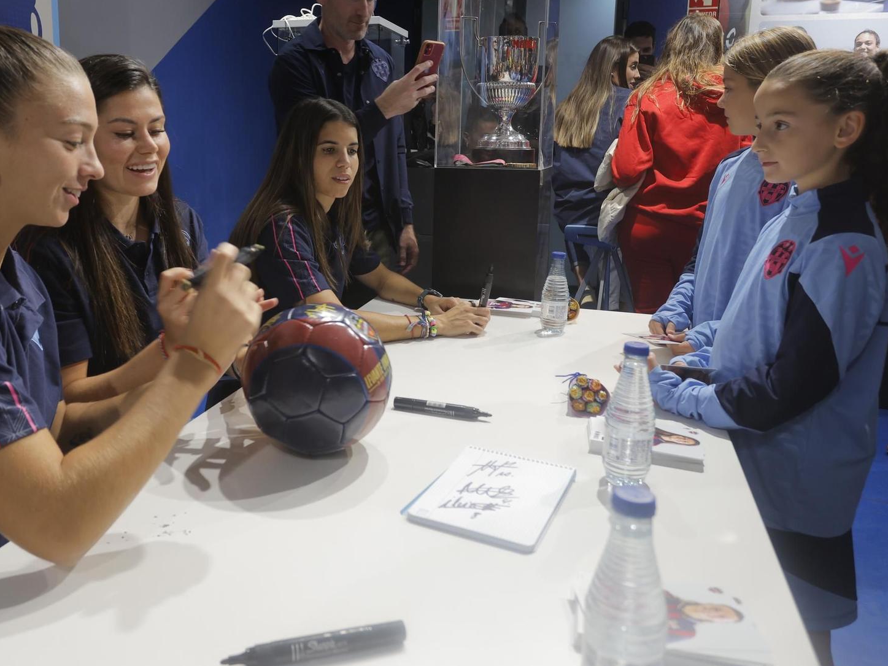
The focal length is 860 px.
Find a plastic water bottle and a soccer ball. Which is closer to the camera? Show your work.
Plastic water bottle: at (626, 590), depth ≈ 72.9 cm
Soccer ball: at (316, 378), depth ≈ 114.2 cm
Comparison: 72.9 < 114.2
Closer: plastic water bottle
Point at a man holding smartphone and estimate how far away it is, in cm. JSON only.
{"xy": [356, 88], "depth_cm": 259.0}
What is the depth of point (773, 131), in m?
1.46
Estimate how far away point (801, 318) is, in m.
1.28
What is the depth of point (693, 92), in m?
2.48
